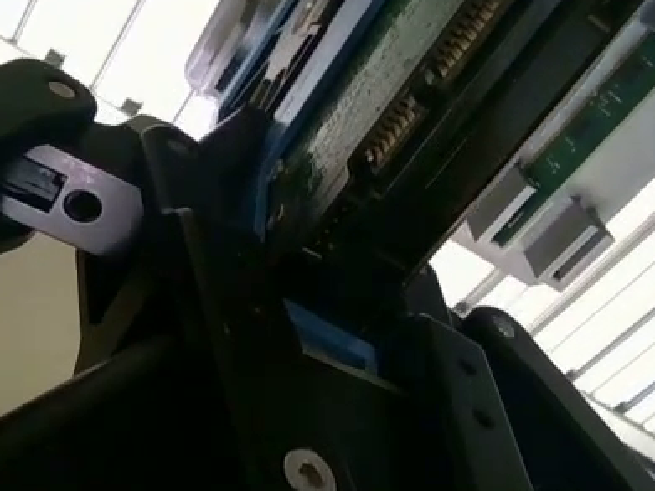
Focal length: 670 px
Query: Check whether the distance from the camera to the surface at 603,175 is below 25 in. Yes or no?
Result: Yes
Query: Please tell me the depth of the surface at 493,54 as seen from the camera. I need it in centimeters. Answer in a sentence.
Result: From where the picture was taken, the surface at 493,54 is about 10 cm away.
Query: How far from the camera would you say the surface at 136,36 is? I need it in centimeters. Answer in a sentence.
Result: The camera is separated from the surface at 136,36 by 29 cm.
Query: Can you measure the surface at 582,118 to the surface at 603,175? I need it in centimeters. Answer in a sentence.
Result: The direct distance between the surface at 582,118 and the surface at 603,175 works out to 3 cm.
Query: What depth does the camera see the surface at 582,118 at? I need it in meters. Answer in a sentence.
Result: Measured from the camera, the surface at 582,118 is 0.29 m away.
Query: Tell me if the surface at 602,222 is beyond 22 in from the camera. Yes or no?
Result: No
